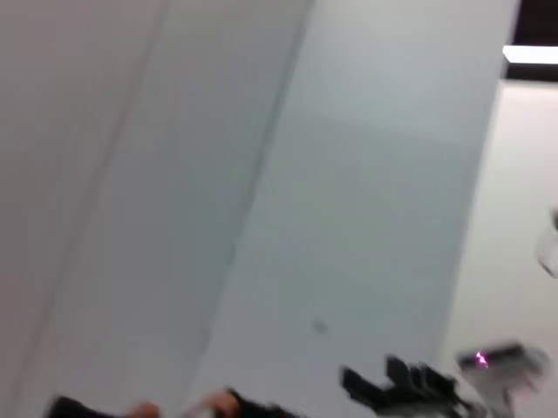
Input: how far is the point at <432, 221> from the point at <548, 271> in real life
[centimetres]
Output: Around 125.3 cm, point to point.
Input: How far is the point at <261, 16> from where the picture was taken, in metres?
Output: 0.932 m, roughly.
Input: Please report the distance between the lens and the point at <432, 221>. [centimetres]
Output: 93.5 cm from the camera.
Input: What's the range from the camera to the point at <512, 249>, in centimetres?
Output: Around 197.8 cm.
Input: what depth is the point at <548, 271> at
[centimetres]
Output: That's 194.2 cm.
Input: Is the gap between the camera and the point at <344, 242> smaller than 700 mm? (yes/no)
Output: no
